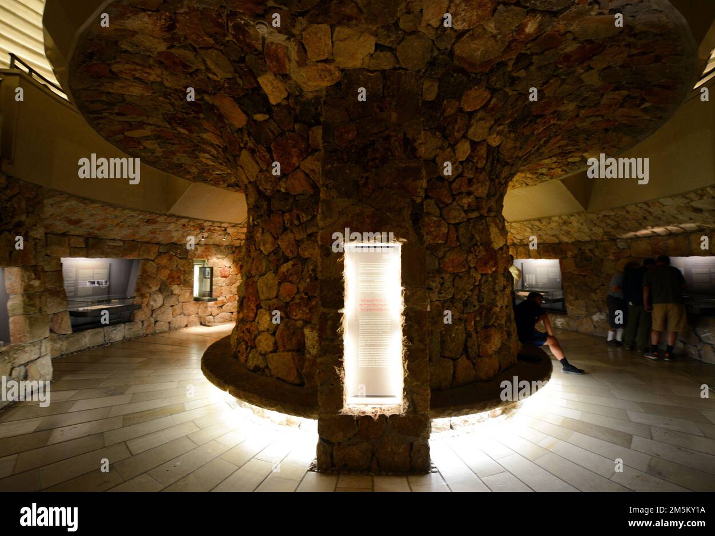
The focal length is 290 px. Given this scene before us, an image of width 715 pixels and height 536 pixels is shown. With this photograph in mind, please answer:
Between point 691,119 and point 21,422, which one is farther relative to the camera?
point 691,119

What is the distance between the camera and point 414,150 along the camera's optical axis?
8.14ft

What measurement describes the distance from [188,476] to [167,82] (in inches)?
139

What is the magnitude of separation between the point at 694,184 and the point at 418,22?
4.70 metres

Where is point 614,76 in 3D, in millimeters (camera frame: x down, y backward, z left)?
(-1826, -2705, -2456)

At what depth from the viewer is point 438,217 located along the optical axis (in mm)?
3048

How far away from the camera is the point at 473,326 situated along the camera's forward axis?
3.17m

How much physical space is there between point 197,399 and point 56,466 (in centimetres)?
140

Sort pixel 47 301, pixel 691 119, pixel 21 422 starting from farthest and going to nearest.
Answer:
pixel 47 301
pixel 691 119
pixel 21 422

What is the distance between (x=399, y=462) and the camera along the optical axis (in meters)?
2.40

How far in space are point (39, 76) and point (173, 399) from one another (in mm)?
5125

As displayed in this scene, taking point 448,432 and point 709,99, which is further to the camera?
point 709,99

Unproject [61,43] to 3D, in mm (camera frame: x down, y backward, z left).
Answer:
(-1670, -2185, 2196)

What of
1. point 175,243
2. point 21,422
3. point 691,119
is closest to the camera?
point 21,422

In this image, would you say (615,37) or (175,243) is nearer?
(615,37)

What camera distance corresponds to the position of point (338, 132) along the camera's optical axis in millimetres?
2496

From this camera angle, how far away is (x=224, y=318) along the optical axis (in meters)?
8.77

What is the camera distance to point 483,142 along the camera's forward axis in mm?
3065

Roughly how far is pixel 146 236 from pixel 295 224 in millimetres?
5781

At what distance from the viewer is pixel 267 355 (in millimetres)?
3332

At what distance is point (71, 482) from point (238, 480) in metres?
1.29

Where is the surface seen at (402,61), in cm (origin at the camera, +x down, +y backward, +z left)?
(-170, -237, -37)

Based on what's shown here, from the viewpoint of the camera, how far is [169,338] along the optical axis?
715 cm
